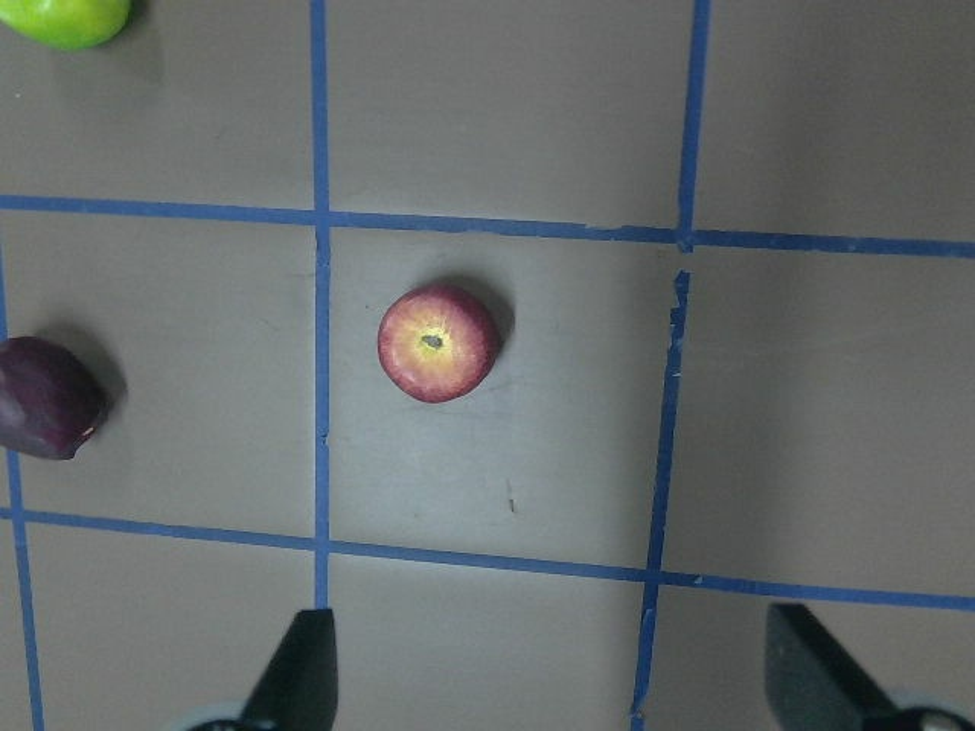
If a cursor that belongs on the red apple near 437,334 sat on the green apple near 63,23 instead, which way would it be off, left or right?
Left
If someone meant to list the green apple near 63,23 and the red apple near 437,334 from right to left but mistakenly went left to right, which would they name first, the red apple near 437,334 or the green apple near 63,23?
The green apple
